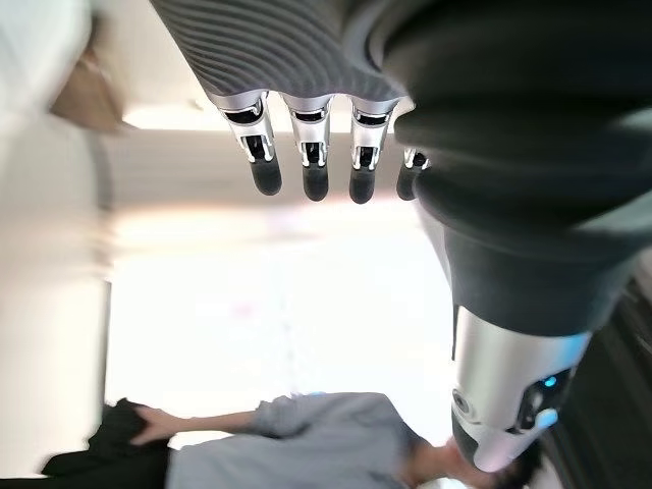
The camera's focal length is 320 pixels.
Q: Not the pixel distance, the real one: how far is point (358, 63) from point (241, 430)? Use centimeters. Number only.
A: 97.2
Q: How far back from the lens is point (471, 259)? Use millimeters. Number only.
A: 69
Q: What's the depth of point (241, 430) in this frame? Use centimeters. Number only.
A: 87.2
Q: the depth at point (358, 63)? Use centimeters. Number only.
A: 7.2
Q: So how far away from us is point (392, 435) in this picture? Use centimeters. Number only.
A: 84.7
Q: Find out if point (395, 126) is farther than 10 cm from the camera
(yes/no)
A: no
